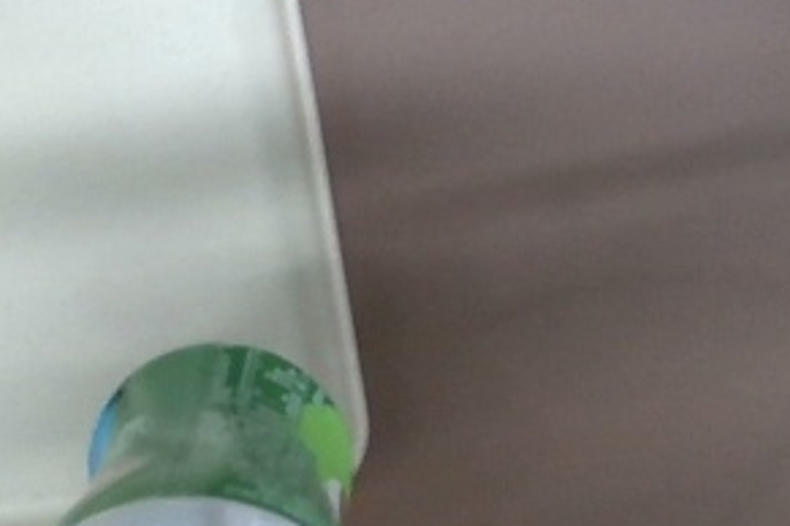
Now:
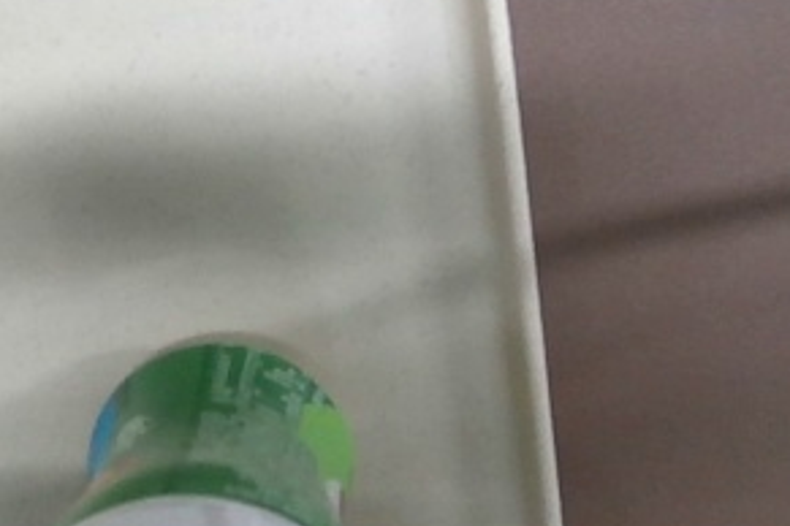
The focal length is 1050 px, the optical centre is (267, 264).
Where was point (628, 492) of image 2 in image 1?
[401, 330]
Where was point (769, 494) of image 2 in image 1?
[488, 330]
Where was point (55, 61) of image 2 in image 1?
[44, 68]
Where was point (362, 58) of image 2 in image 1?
[225, 65]
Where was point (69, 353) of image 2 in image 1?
[55, 246]
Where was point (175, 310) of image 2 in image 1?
[119, 218]
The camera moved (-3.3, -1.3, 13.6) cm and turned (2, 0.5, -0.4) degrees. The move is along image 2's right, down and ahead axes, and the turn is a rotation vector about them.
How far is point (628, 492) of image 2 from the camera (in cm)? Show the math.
In image 1: (401, 330)
Lens distortion: small
Without the rotation = (401, 330) rotated by (-2, -0.5, 0.4) degrees = (391, 368)
Shift in x = 391 - 628 = -237 px
Pixels from centre = 391 - 267 = 124 px
Depth = (focal length * move right - pixels from centre * move ahead) / shift = (1050 * (-3.3) - 124 * 13.6) / (-237) = (-3465 - 1686.4) / (-237) = -5151.4 / (-237) = 21.7 cm
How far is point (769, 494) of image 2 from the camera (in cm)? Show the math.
In image 1: (488, 330)
Lens distortion: small
Without the rotation = (488, 330) rotated by (-2, -0.5, 0.4) degrees = (478, 368)
Shift in x = 478 - 769 = -291 px
Pixels from centre = 478 - 267 = 211 px
Depth = (focal length * move right - pixels from centre * move ahead) / shift = (1050 * (-3.3) - 211 * 13.6) / (-291) = (-3465 - 2869.6) / (-291) = -6334.6 / (-291) = 21.8 cm
